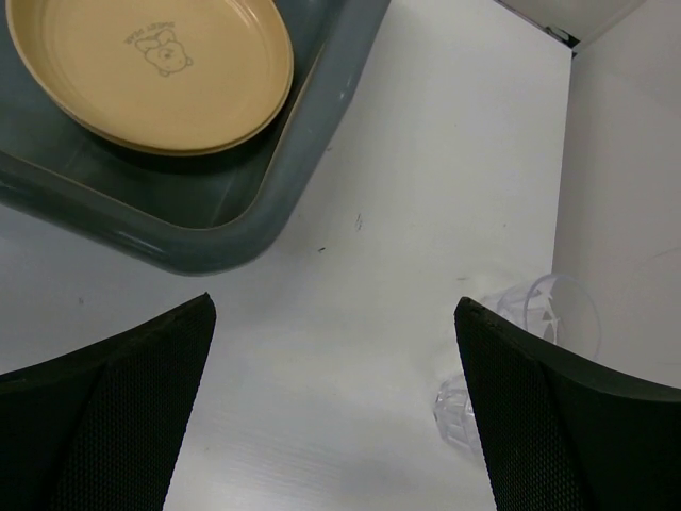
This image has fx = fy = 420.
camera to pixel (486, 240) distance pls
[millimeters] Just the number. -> 443
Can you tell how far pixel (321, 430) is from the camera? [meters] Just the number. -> 0.338
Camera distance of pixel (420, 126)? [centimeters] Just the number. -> 44.6
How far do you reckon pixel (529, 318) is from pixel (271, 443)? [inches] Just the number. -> 11.3
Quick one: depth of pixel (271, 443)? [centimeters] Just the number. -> 32.2
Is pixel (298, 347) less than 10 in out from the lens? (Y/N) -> N
